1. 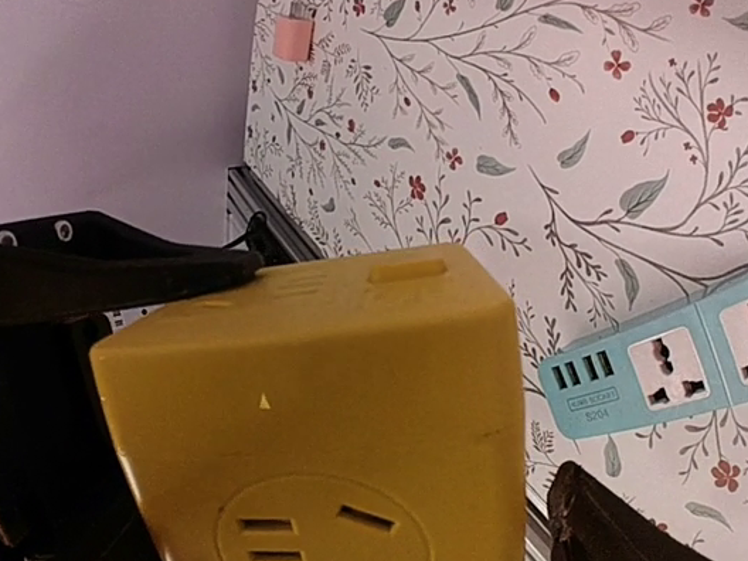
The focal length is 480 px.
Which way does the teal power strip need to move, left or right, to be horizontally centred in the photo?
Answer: left
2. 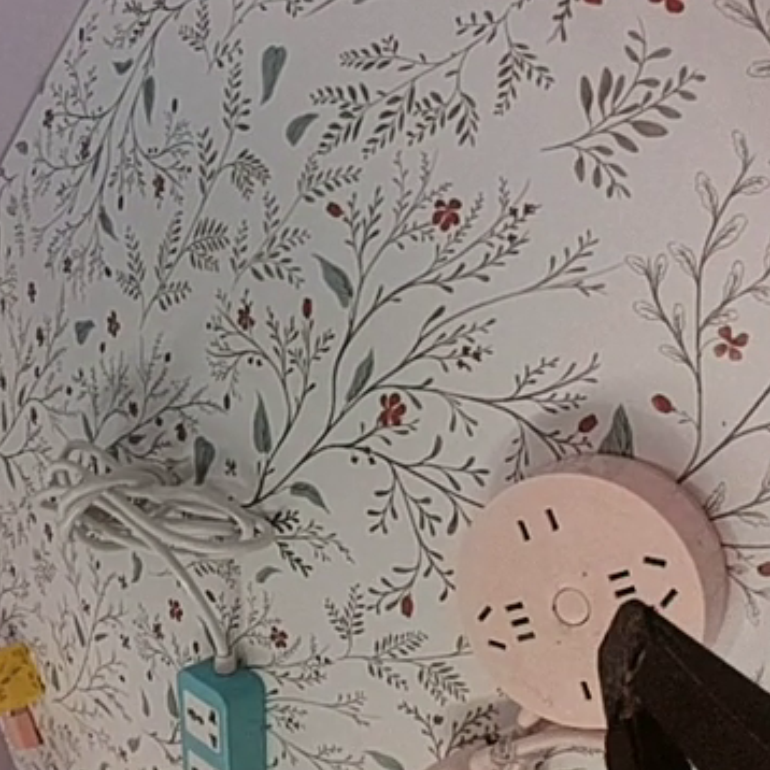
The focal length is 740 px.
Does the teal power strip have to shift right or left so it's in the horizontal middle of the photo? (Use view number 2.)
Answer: right
